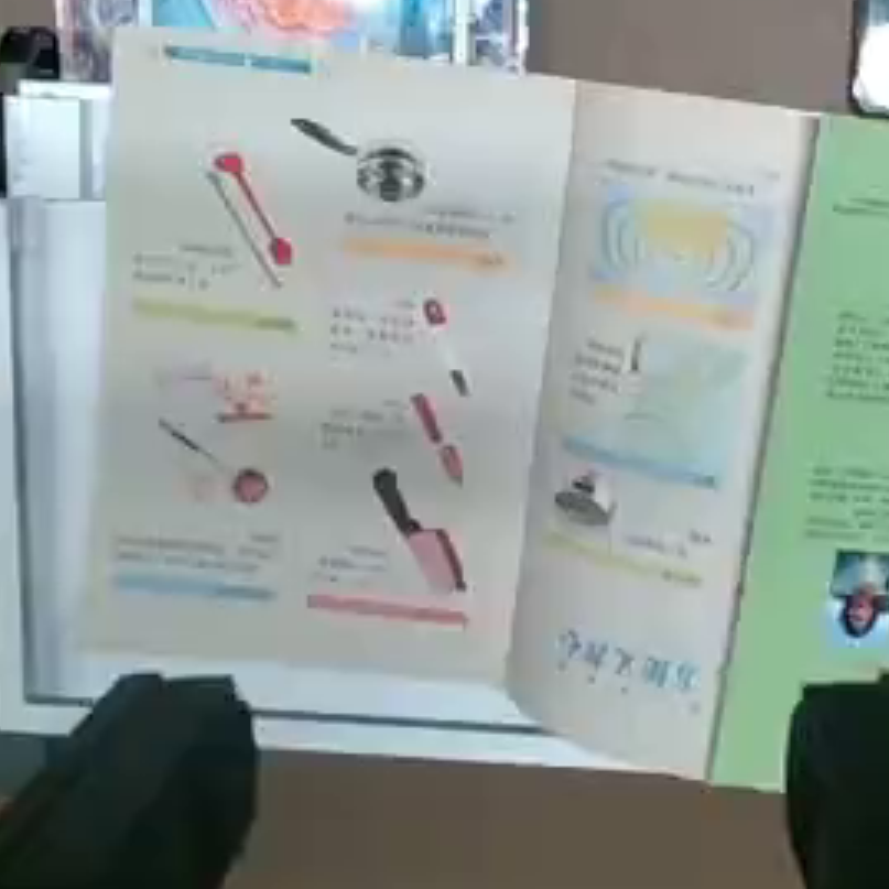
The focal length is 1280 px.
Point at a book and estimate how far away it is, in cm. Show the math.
Pixel: (583, 398)
Endpoints: (506, 693), (588, 84)
Size in pixels = sqrt((588 - 506)**2 + (693 - 84)**2) = 614 px
Physical size ~ 23.6 cm
Distance from the camera = focal length * physical size / size in pixels = 1280 * 23.6 / 614 = 49.2 cm
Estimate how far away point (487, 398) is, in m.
0.478
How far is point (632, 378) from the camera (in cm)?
45.1
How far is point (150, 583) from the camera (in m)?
0.490
